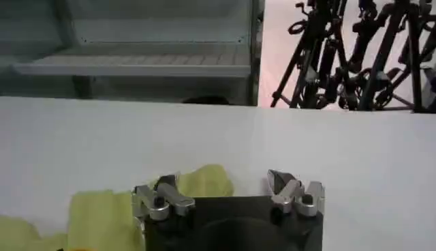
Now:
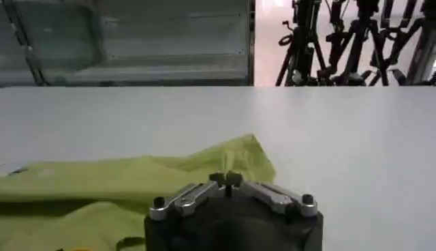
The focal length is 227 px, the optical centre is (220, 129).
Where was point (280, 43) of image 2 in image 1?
[290, 31]
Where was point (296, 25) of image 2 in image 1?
[311, 9]
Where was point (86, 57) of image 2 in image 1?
[50, 42]
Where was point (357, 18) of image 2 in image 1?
[392, 1]
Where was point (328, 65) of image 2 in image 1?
[350, 61]
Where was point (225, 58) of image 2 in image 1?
[222, 48]
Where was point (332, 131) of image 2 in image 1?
out of view
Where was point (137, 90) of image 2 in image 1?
[88, 107]
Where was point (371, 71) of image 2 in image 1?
[399, 70]
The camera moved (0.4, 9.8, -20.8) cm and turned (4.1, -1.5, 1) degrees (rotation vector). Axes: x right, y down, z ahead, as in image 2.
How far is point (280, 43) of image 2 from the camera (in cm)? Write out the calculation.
Same point in image 1: (290, 31)
Lens distortion: small
Corrected for the turn = (290, 31) rotated by (-4.1, 1.5, -1) degrees = (293, 48)
Disparity in x = 293 - 280 = 13 px
Pixels from centre = 293 - 220 = 73 px
Depth = (focal length * move right - pixels from centre * move ahead) / disparity = (227 * 0.4 - 73 * (-20.8)) / 13 = (90.8 - (-1518.4)) / 13 = 1609.2 / 13 = 123.8 cm
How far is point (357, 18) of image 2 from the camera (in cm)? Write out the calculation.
Same point in image 1: (392, 1)
Lens distortion: small
Corrected for the turn = (392, 1) rotated by (-4.1, 1.5, -1) degrees = (393, 16)
Disparity in x = 393 - 357 = 36 px
Pixels from centre = 393 - 220 = 173 px
Depth = (focal length * move right - pixels from centre * move ahead) / disparity = (227 * 0.4 - 173 * (-20.8)) / 36 = (90.8 - (-3598.4)) / 36 = 3689.2 / 36 = 102.5 cm
